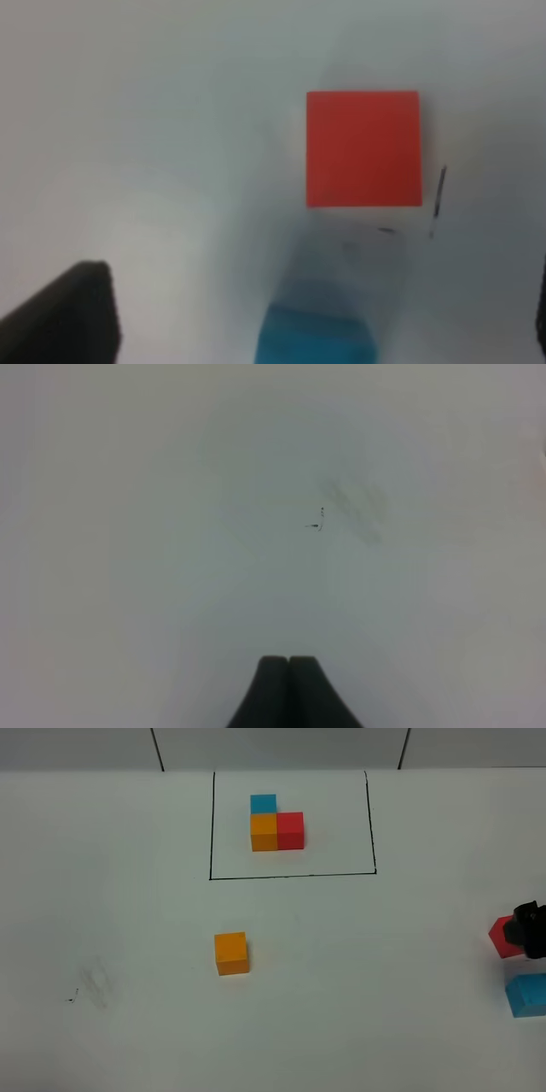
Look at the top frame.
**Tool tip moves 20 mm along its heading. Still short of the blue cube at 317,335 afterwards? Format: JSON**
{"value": true}

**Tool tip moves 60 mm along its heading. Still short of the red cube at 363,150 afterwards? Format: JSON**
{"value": true}

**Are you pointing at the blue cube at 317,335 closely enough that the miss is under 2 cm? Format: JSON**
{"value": false}

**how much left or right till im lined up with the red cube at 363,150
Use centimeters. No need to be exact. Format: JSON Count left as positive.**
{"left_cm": -2}

